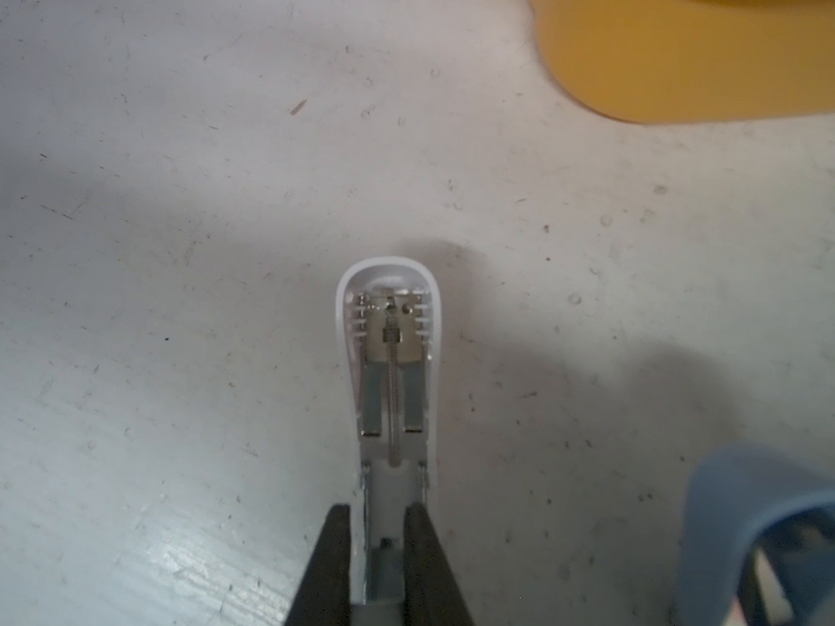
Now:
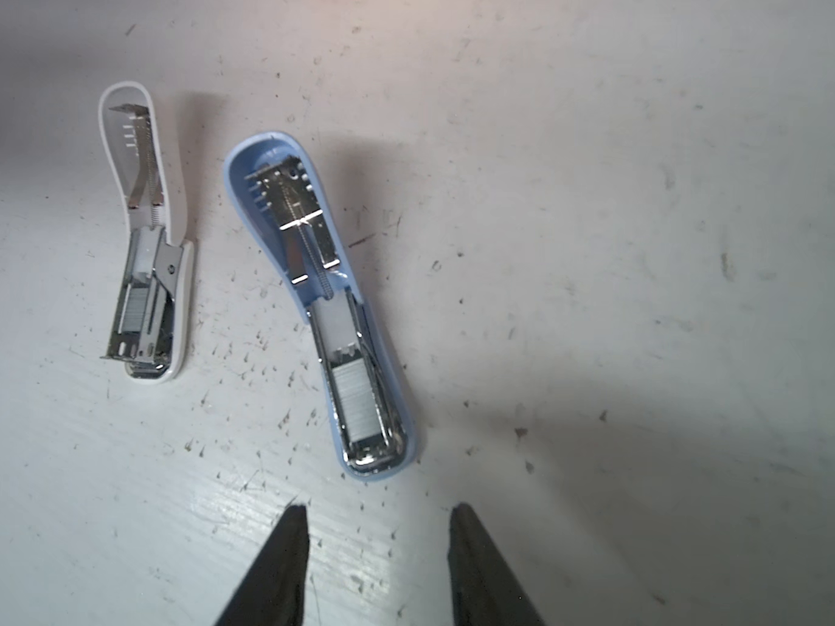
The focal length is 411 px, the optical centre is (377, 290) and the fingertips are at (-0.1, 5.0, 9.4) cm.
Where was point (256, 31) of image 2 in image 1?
[504, 157]
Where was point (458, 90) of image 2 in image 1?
[828, 309]
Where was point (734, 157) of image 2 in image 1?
out of view
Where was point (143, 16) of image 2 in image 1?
[318, 91]
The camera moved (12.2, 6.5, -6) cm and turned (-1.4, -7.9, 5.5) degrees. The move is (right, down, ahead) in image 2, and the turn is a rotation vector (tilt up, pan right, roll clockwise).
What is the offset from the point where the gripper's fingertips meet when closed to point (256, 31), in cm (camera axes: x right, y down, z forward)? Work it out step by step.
In image 1: (504, 157)
Lens distortion: small
With the camera's turn undone = (504, 157) rotated by (1.4, 7.9, -5.5) degrees = (556, 123)
Disparity in x = 556 - 256 = 300 px
Pixels from centre = 556 - 377 = 179 px
Depth = (focal length · move right - pixels from centre · move ahead) / disparity = (411 · 12.2 - 179 · (-6)) / 300 = (5014.2 - (-1074)) / 300 = 6088.2 / 300 = 20.3 cm
Right of the camera ≈ -6.0 cm
Down from the camera ≈ -12.0 cm
Offset = (right, down, depth) - fingertips = (-6.0, -12.0, 20.3) - (-0.1, 5.0, 9.4) = (-5.9, -17.0, 10.9) cm
Would the fingertips close on that exact spot? no
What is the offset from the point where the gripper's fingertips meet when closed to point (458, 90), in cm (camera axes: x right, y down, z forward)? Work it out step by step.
In image 1: (828, 309)
Lens distortion: small
With the camera's turn undone = (828, 309) rotated by (1.4, 7.9, -5.5) degrees = (976, 247)
Disparity in x = 976 - 458 = 518 px
Pixels from centre = 976 - 377 = 599 px
Depth = (focal length · move right - pixels from centre · move ahead) / disparity = (411 · 12.2 - 599 · (-6)) / 518 = (5014.2 - (-3594)) / 518 = 8608.2 / 518 = 16.6 cm
Right of the camera ≈ 3.2 cm
Down from the camera ≈ -7.6 cm
Offset = (right, down, depth) - fingertips = (3.2, -7.6, 16.6) - (-0.1, 5.0, 9.4) = (3.3, -12.6, 7.2) cm
Would the fingertips close on that exact spot? no
